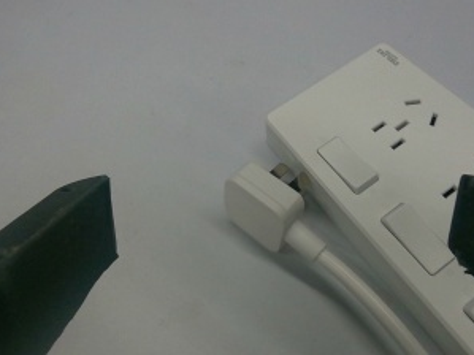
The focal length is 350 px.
width of the small white plug at x=263, y=203 in scene: 3 cm
